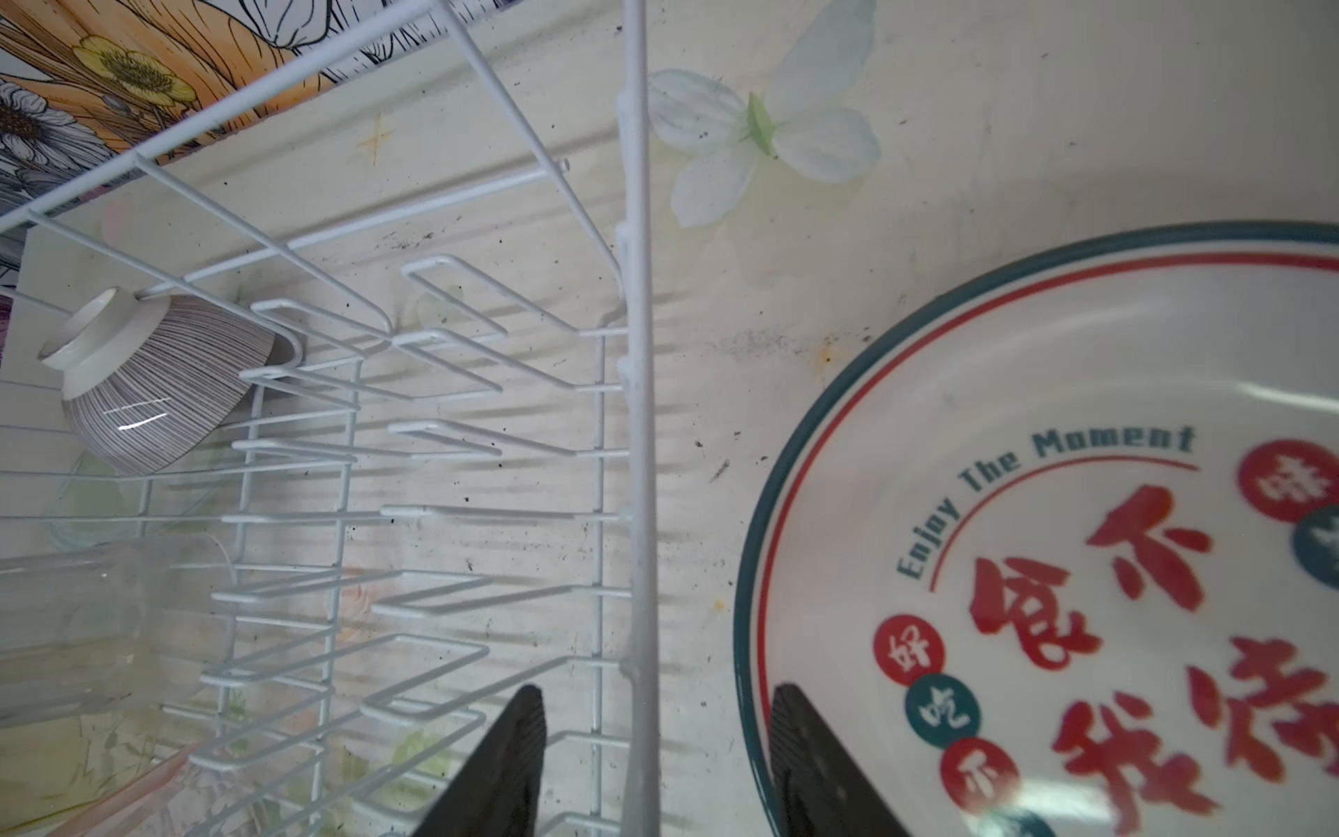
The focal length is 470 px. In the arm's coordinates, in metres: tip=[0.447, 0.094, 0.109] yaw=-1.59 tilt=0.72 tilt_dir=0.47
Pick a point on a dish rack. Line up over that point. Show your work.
Dish rack: pixel (281, 710)
Going straight down, the gripper lands at: (650, 711)
Error right in the picture ≈ -0.269 m
Error up in the picture ≈ -0.062 m
Picture right, in the arm's axes = (cos(yaw), sin(yaw)) = (cos(-1.59), sin(-1.59)) = (-0.019, -1.000)
Picture up, in the arm's axes = (-sin(yaw), cos(yaw)) = (1.000, -0.019)
Move = error right × picture right + error up × picture up = -0.269 × (-0.019, -1.000) + (-0.062) × (1.000, -0.019) = (-0.057, 0.270) m
Goal = tip + move = (0.447, 0.094) + (-0.057, 0.270) = (0.390, 0.364) m
Distance to move = √((-0.057)² + 0.270²) = 0.276 m
Already lined up (within 0.02 m)? 0.276 ≥ 0.02, so no
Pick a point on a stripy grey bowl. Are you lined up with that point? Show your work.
Stripy grey bowl: pixel (150, 358)
Going straight down, the gripper lands at: (650, 711)
Error right in the picture ≈ -0.291 m
Error up in the picture ≈ 0.117 m
Picture right, in the arm's axes = (cos(yaw), sin(yaw)) = (cos(-1.59), sin(-1.59)) = (-0.019, -1.000)
Picture up, in the arm's axes = (-sin(yaw), cos(yaw)) = (1.000, -0.019)
Move = error right × picture right + error up × picture up = -0.291 × (-0.019, -1.000) + 0.117 × (1.000, -0.019) = (0.123, 0.289) m
Goal = tip + move = (0.447, 0.094) + (0.123, 0.289) = (0.570, 0.383) m
Distance to move = √(0.123² + 0.289²) = 0.314 m
Lined up (within 0.02 m)? 0.314 ≥ 0.02, so no
